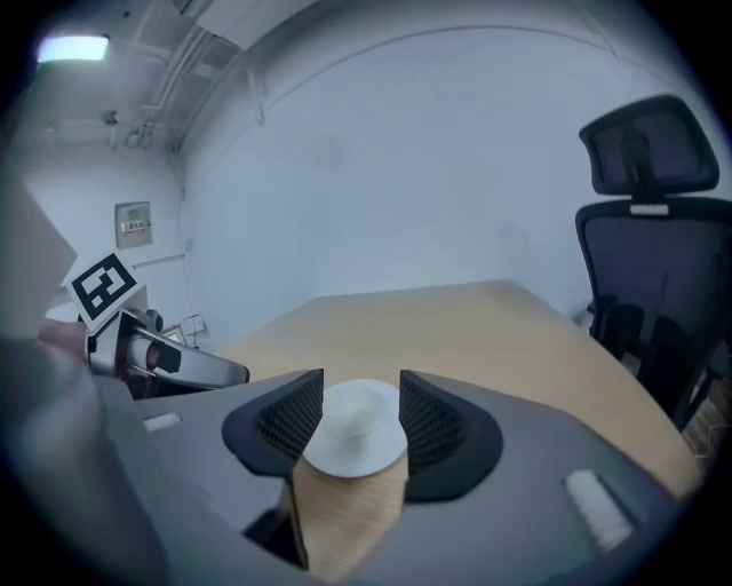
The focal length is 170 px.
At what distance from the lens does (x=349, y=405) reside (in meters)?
0.23

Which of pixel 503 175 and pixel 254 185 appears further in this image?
pixel 254 185

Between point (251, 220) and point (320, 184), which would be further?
point (251, 220)

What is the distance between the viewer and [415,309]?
1.779 ft

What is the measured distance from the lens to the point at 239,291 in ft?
4.36

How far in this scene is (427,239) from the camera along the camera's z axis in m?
0.70

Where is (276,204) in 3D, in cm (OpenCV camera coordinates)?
(-55.6, -53.3, 95.3)

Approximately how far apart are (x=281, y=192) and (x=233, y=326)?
145.2 cm

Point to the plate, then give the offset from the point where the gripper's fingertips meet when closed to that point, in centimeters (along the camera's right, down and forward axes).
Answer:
[356,434], offset (-0.4, 13.9, 8.3)

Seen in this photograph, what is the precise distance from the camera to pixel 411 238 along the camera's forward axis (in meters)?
0.72

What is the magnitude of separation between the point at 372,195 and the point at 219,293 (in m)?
1.84

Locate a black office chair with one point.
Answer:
(652,230)

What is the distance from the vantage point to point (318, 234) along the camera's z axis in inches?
34.95

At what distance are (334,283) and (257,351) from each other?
539 mm

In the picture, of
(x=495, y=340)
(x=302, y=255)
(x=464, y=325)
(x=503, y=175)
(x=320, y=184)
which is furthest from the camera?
(x=302, y=255)

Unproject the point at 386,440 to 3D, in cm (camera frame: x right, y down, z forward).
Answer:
(2.6, 18.5, 17.2)

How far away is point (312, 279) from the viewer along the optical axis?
975 millimetres

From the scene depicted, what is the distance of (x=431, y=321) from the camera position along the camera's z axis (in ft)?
1.47

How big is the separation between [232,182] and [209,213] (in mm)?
542
